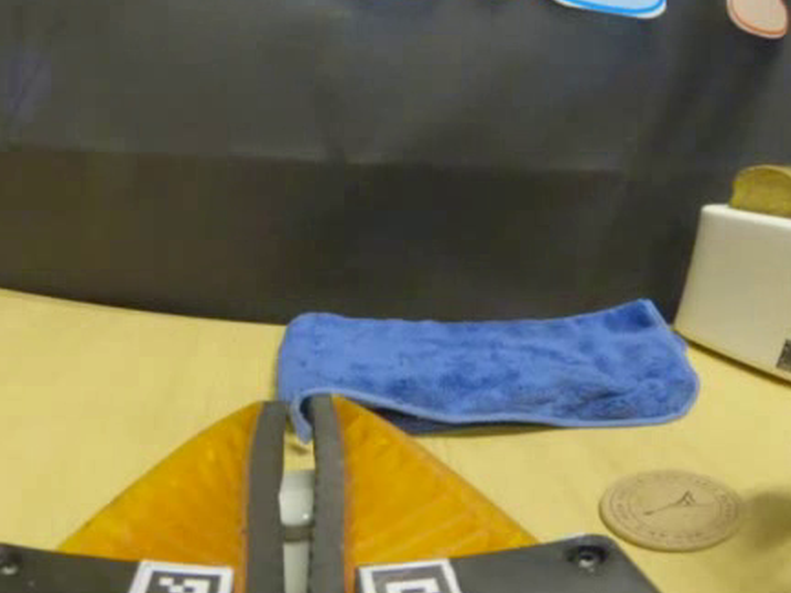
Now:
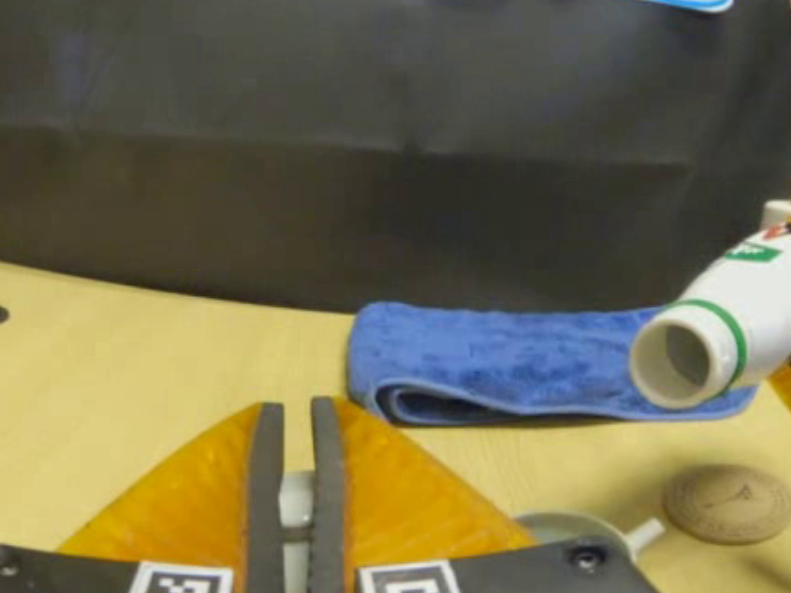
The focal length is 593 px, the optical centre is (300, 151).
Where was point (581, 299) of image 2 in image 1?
[511, 307]
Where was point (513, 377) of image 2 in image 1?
[441, 386]
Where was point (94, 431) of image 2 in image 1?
[25, 442]
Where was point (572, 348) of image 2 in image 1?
[504, 356]
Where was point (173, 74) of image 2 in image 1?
[100, 86]
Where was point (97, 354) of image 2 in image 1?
[29, 366]
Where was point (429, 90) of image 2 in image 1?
[354, 100]
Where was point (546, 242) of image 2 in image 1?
[476, 250]
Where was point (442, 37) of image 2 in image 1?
[367, 47]
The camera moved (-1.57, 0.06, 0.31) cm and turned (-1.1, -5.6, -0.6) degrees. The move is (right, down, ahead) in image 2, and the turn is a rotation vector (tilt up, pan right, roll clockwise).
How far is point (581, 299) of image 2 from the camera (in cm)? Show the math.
In image 1: (511, 307)
Lens distortion: too large to triangulate
Estimated depth ≈ 57.8 cm
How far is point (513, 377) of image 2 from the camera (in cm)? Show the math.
In image 1: (441, 386)
Lens distortion: too large to triangulate
Estimated depth ≈ 37.7 cm
